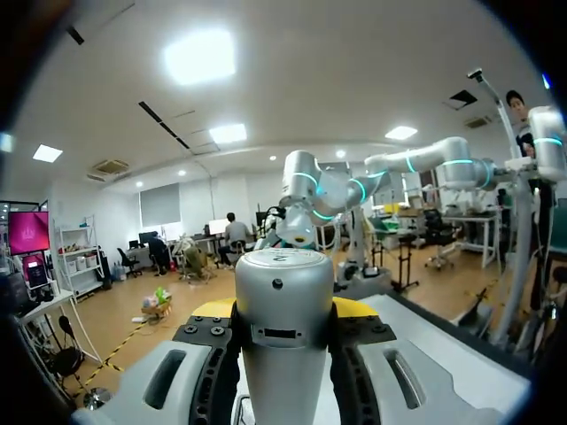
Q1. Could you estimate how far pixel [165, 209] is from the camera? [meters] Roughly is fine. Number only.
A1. 4.4

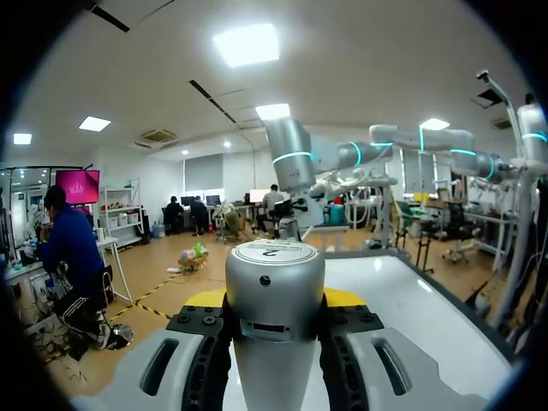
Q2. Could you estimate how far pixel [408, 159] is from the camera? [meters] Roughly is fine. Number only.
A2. 3.9

